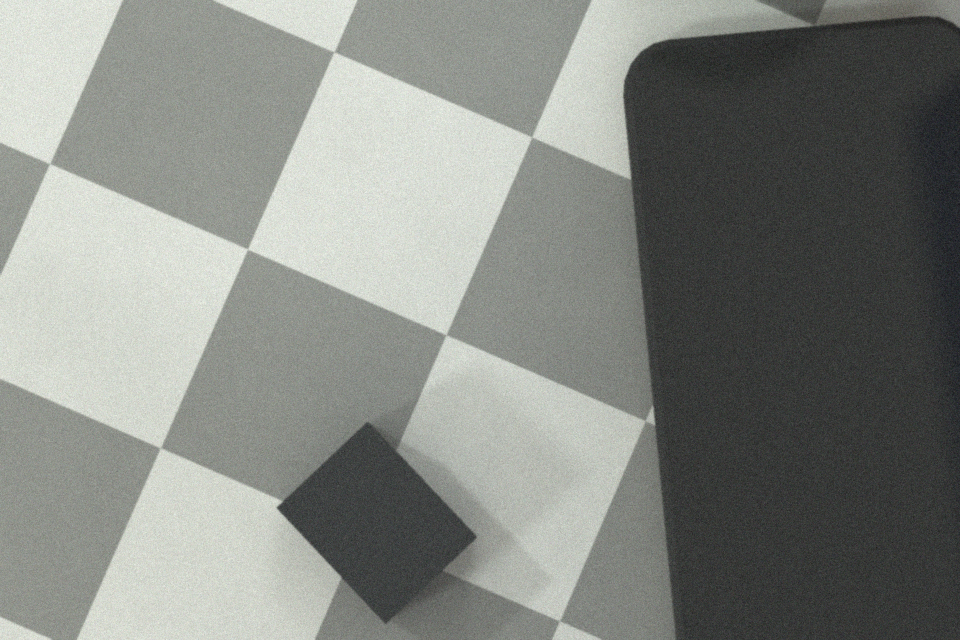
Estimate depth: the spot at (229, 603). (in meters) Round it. 0.59 m
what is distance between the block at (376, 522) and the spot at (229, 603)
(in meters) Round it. 0.04 m
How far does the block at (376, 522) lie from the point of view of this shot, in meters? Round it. 0.57 m
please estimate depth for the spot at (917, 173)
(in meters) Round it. 0.58 m
